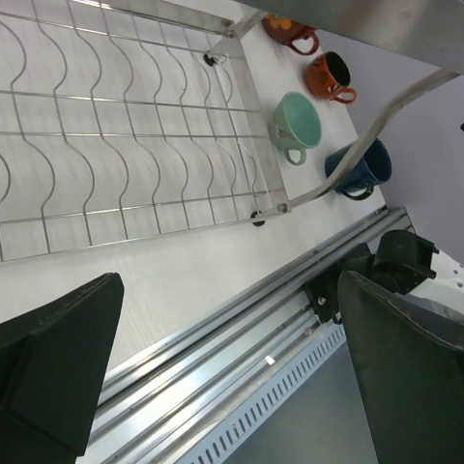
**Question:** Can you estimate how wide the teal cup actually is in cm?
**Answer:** 8.6 centimeters.

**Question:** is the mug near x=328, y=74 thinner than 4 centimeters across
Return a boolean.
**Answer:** False

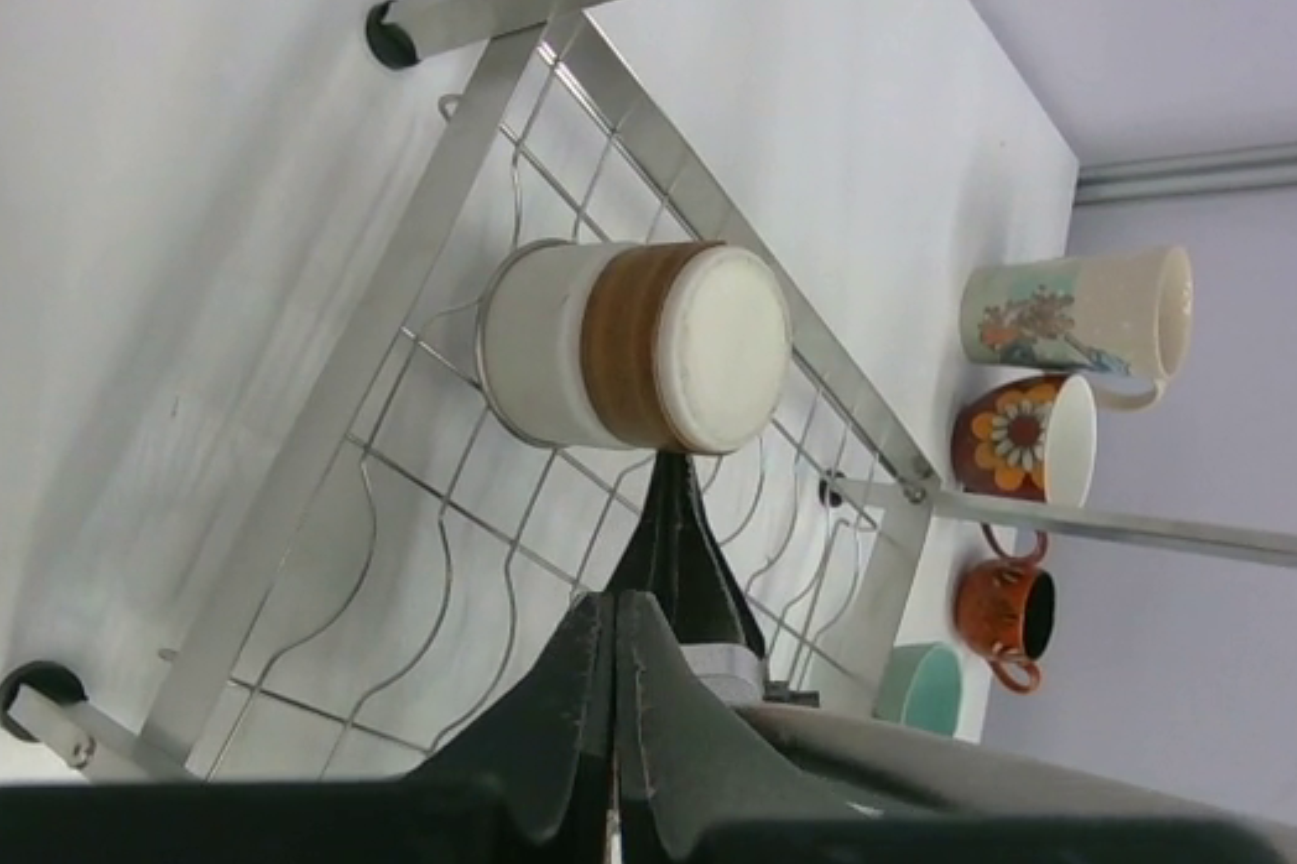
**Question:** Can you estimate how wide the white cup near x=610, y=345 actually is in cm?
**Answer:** 6.5 centimeters.

